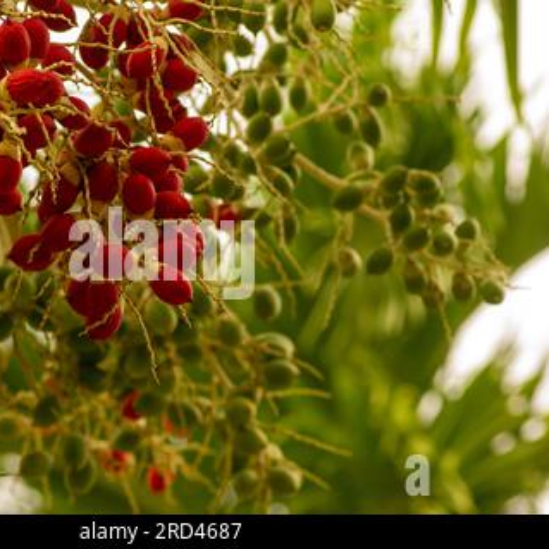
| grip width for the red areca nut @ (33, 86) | 0.017 m |
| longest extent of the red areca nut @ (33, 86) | 0.030 m |
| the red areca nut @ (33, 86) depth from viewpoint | 0.983 m |
